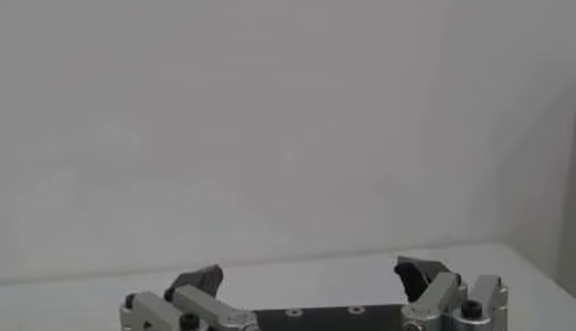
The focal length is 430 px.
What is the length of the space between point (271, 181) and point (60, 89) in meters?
0.288

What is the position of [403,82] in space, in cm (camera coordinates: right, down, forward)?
(13.9, -10.0, 52.0)

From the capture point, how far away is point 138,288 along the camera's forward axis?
0.543 meters

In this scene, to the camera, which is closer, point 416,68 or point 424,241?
point 416,68

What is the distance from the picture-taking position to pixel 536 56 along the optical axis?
0.508 meters

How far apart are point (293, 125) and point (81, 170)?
28.4 cm

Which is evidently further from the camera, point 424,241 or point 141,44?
point 424,241

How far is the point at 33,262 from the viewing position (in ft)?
1.941

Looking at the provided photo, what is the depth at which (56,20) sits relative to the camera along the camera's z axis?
0.512 meters

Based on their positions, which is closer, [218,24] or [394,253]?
[218,24]

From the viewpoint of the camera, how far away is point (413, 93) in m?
0.523

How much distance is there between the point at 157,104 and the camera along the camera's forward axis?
0.535 metres

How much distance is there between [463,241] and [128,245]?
0.450 meters

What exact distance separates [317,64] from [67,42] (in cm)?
30.4

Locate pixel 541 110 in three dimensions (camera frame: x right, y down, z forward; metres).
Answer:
(0.310, -0.068, 0.523)

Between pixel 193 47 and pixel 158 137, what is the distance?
0.121 meters

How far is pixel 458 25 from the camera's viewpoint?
50.2 centimetres

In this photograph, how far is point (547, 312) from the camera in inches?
15.36

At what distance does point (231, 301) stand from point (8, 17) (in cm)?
42.9

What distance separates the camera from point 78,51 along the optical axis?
0.520 metres

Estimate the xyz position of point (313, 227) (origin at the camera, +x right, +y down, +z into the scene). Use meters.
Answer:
(0.034, 0.082, 0.568)
